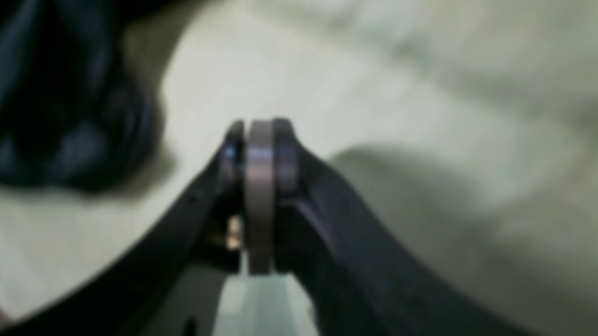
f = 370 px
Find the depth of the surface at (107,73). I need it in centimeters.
The depth is 20 centimeters.
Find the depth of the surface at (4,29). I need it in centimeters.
The depth is 19 centimeters.
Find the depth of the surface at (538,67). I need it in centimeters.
The depth is 15 centimeters.
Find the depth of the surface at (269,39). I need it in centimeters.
The depth is 18 centimeters.
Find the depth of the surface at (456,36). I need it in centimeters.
The depth is 15 centimeters.
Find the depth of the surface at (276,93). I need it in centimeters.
The depth is 18 centimeters.
